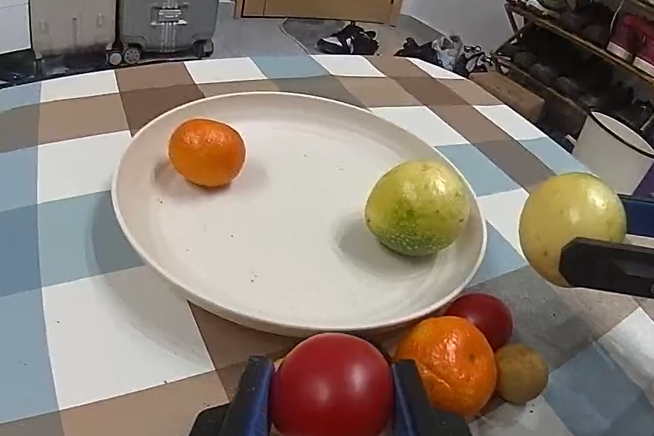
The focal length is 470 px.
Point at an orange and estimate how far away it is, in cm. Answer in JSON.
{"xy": [207, 150], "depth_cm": 27.2}
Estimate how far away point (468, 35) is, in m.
2.303
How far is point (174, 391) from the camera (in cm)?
19.6
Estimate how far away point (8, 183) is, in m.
0.266
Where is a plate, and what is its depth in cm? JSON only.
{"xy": [277, 249], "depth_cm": 27.2}
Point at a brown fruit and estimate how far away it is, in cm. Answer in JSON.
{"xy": [521, 368], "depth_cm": 21.3}
